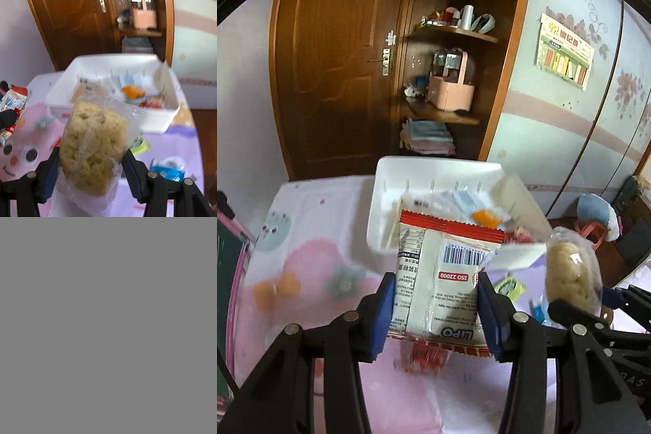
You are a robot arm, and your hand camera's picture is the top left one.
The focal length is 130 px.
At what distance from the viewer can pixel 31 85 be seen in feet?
1.77

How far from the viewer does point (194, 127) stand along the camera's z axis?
292mm

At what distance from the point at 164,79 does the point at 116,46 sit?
118.5cm

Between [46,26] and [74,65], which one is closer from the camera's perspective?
[74,65]

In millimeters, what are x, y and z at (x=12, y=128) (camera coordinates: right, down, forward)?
(-112, 22, 121)

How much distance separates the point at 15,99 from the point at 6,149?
31.7 centimetres

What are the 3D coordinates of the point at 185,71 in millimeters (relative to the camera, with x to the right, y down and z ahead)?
(604, -287, 856)

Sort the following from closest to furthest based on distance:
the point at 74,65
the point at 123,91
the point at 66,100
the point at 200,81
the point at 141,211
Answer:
1. the point at 141,211
2. the point at 123,91
3. the point at 66,100
4. the point at 74,65
5. the point at 200,81

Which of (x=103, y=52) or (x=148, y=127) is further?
(x=103, y=52)

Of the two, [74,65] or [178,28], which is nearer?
[74,65]

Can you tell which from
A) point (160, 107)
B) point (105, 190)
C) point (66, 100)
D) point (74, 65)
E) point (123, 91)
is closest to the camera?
point (105, 190)

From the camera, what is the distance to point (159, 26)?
2.373ft

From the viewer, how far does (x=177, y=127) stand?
0.30 meters

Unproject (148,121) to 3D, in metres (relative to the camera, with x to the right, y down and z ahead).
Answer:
(0.085, 0.027, 0.266)

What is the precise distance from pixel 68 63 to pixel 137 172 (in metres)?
1.72

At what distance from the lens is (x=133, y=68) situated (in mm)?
435

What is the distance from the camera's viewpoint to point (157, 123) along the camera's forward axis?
0.27 metres

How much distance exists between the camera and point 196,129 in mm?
998

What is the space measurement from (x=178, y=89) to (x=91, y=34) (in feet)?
4.09

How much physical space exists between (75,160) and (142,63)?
405 mm

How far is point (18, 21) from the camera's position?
84.9 cm

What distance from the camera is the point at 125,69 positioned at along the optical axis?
44.5 centimetres

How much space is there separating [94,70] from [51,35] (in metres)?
1.25
